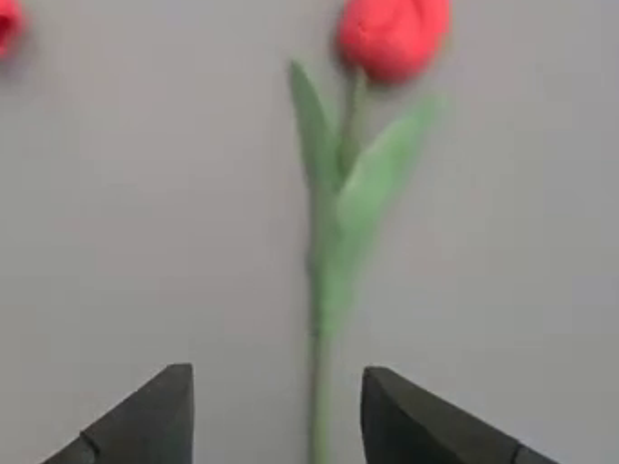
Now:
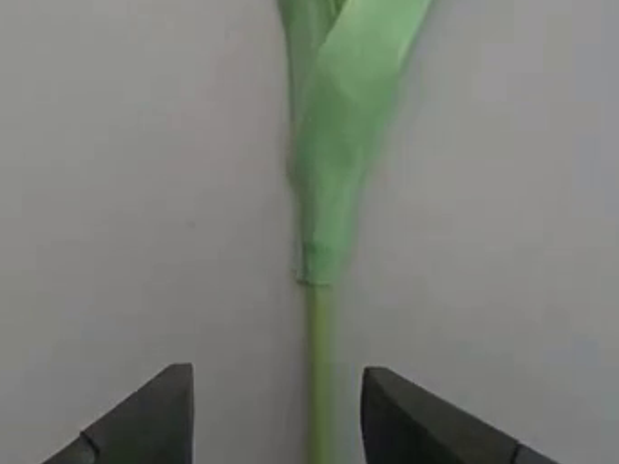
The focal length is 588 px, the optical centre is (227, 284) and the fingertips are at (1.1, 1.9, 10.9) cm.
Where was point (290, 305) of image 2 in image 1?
[300, 350]
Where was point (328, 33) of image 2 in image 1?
[343, 186]
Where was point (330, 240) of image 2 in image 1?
[332, 308]
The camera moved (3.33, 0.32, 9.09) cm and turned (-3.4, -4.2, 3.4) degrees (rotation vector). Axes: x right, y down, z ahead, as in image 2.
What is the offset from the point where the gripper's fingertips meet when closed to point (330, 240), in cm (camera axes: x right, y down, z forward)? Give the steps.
Same point in image 1: (332, 308)
Lens distortion: small
Corrected for the turn = (332, 308) rotated by (3.4, 4.2, -3.4) degrees = (377, 266)
Parallax in x = 377 - 330 = 47 px
Pixels from centre = 377 - 227 = 150 px
Depth = (focal length * move right - pixels from centre * move ahead) / parallax = (588 * 3.33 - 150 * 9.09) / 47 = (1958.04 - 1363.5) / 47 = 594.54 / 47 = 12.6 cm
Right of the camera = (x - centre x) * depth / focal length = (330 - 227) * 12.6 / 588 = 2.2 cm
Down from the camera = (y - centre y) * depth / focal length = (240 - 284) * 12.6 / 588 = -0.9 cm
Offset = (right, down, depth) - fingertips = (2.2, -0.9, 12.6) - (1.1, 1.9, 10.9) = (1.1, -2.8, 1.7) cm
Between the fingers? no
